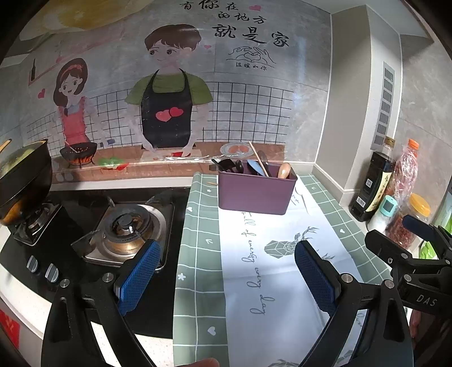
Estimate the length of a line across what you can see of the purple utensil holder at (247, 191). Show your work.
True size ≈ 18.0 cm
Edge pixels: (218, 183), (292, 191)
Size in the image = √((292 − 218)² + (191 − 183)²) = 74 px
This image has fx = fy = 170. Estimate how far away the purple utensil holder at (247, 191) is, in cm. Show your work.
Distance from the camera = focal length × true size ÷ size in the image = 170 × 18.0 ÷ 74 = 41.4 cm
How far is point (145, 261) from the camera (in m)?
0.085
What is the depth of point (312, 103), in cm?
49.3
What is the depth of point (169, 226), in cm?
36.8
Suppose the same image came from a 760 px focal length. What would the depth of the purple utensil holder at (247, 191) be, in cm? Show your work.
Distance from the camera = focal length × true size ÷ size in the image = 760 × 18.0 ÷ 74 = 184.9 cm
